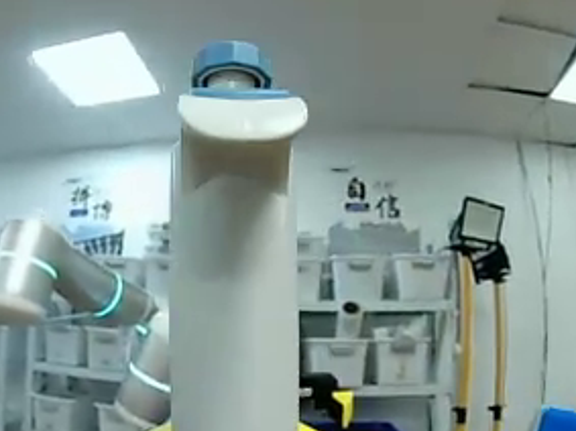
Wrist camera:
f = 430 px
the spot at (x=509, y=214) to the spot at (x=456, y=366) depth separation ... 0.8 m
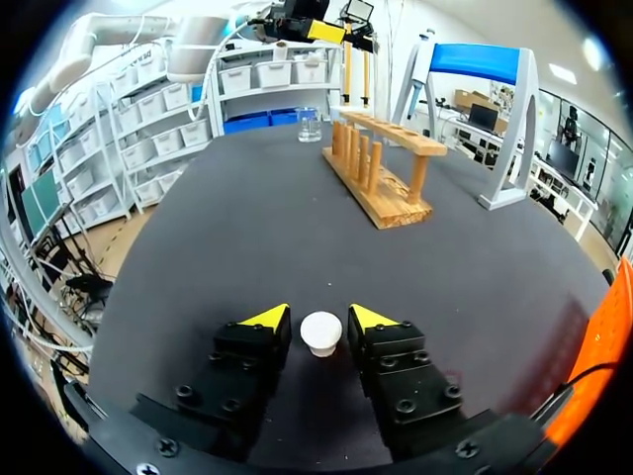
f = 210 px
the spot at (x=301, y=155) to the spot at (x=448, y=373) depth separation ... 0.3 m
